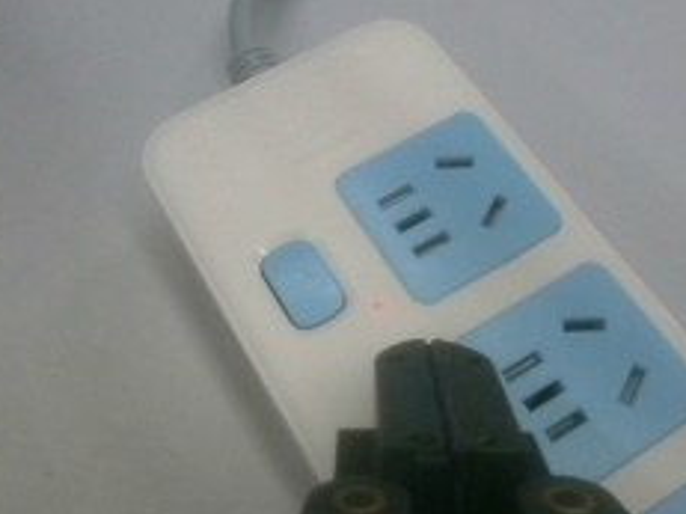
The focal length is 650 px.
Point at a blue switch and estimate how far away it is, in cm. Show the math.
Location: (304, 280)
Edge pixels: (277, 301), (329, 266)
Size in the image = sqrt((329 - 277)**2 + (301 - 266)**2) = 63 px
Actual size ~ 1.2 cm
Distance from the camera = focal length * actual size / size in the image = 650 * 1.2 / 63 = 12.4 cm
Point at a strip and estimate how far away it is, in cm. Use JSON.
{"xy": [230, 188], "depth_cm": 13.0}
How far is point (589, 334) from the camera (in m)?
0.117
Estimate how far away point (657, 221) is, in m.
0.159
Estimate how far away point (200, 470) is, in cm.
13.9
